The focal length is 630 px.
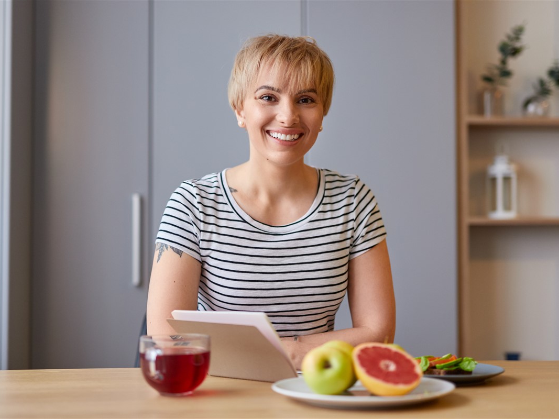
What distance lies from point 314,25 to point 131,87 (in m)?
0.79

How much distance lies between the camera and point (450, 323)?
261 cm

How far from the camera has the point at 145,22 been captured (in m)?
2.57

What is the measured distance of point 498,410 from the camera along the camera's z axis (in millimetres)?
805

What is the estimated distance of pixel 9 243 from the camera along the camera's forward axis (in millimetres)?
2297

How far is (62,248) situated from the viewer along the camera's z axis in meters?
2.51

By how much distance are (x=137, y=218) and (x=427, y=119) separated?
4.13 ft

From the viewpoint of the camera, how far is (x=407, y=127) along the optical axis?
8.62ft

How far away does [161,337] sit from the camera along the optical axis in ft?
2.97

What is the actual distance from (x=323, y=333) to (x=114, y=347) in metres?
1.41

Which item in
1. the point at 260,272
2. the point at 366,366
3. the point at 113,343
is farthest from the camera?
the point at 113,343

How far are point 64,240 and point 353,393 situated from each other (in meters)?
1.94

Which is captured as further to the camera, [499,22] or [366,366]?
[499,22]

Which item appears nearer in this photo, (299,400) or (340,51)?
(299,400)

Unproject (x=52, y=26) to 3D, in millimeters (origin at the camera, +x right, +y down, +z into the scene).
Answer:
(-913, -735, 2534)

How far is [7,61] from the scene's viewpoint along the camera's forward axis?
2312mm

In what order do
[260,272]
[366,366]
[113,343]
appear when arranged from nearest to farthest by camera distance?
[366,366]
[260,272]
[113,343]

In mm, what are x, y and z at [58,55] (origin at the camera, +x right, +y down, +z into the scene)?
(-888, -619, 2534)

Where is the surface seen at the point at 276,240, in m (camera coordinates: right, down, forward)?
(-0.01, 0.07, 1.52)

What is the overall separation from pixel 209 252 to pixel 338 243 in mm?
317

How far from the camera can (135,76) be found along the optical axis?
101 inches

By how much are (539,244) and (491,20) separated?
107 cm

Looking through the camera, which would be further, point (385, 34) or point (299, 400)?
point (385, 34)
